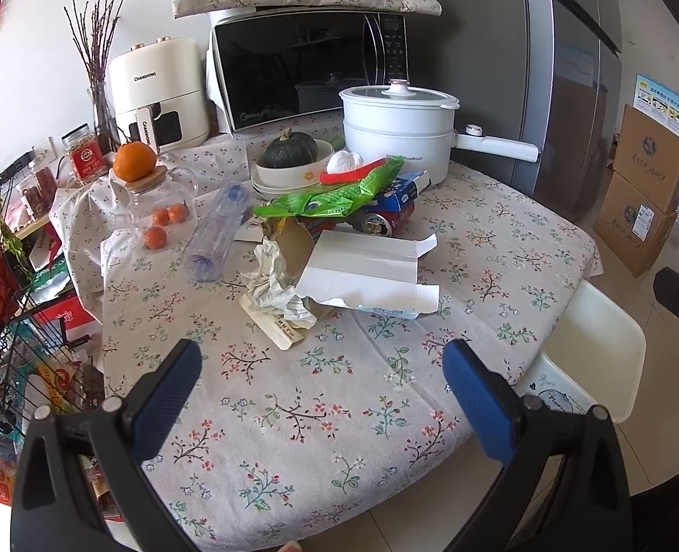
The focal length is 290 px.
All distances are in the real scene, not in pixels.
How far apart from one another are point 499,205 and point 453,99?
219 millimetres

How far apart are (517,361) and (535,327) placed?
0.190ft

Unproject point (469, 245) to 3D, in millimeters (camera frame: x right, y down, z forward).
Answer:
(199, -44, 405)

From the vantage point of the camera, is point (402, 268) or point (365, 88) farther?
point (365, 88)

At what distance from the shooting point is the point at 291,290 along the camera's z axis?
29.4cm

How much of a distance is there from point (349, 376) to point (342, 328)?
6.0 cm

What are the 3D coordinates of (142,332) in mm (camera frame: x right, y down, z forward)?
(-257, 78, 309)

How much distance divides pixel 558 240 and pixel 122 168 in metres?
0.755

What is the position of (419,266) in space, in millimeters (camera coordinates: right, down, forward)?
(108, -12, 377)

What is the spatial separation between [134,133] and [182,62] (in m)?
0.201

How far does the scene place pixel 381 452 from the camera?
0.214 metres

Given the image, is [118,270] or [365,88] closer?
[118,270]

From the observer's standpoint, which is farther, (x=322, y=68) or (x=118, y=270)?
(x=322, y=68)

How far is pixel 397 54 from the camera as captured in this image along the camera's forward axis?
53.6 cm

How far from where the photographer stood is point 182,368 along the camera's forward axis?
0.089m

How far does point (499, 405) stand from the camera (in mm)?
70

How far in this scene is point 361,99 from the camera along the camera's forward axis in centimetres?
42.0

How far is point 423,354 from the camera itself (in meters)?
0.284

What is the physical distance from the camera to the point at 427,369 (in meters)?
0.271

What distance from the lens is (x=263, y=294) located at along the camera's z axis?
0.310m

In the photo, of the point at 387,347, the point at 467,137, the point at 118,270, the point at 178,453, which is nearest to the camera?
the point at 178,453

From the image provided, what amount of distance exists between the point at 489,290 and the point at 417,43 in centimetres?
82.4

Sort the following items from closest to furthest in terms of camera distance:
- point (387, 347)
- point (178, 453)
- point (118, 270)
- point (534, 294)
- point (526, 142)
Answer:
point (178, 453), point (387, 347), point (534, 294), point (118, 270), point (526, 142)
